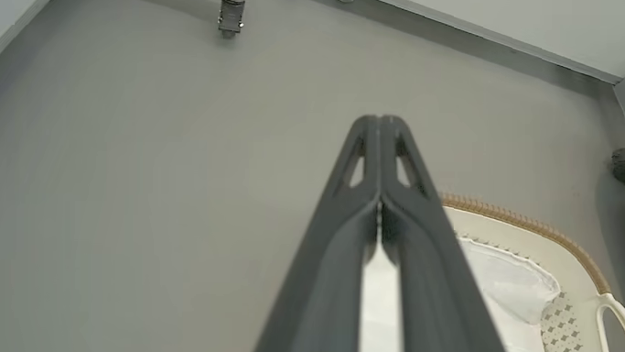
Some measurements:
The actual distance between pixel 12,184 and pixel 155,147 is close to 14.3 cm.
Looking through the camera, pixel 57,256 is about 47.6 cm away.
The photo places pixel 116,259 at a depth of 48.6 cm.
